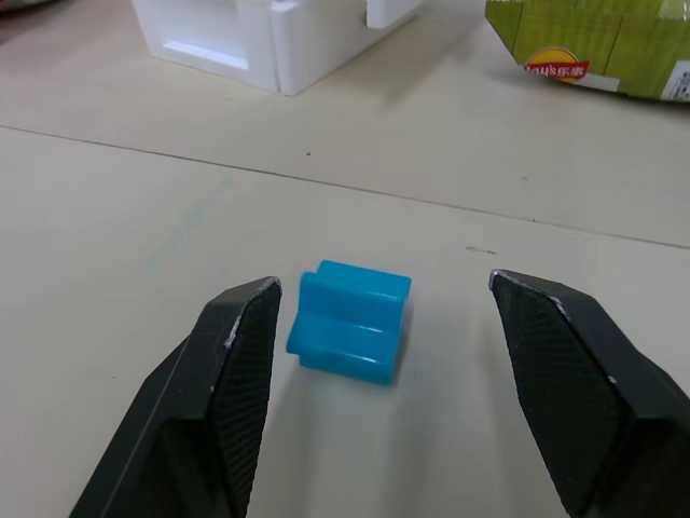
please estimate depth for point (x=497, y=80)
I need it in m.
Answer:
approx. 0.245 m
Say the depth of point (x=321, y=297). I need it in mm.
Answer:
approx. 117 mm
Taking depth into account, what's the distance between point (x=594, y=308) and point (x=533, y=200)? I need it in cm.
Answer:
approx. 10.7 cm
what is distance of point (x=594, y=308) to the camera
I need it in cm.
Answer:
approx. 7.1 cm
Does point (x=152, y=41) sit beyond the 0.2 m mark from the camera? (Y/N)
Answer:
Y
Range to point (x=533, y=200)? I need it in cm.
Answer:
approx. 16.8 cm
